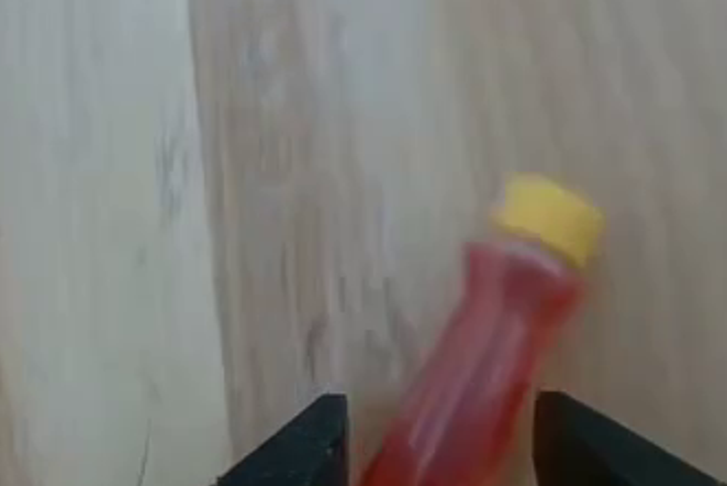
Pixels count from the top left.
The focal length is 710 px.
[INFO] Euclidean distance to the small orange-red bottle at (479, 366) from fingertips: 1.0 cm
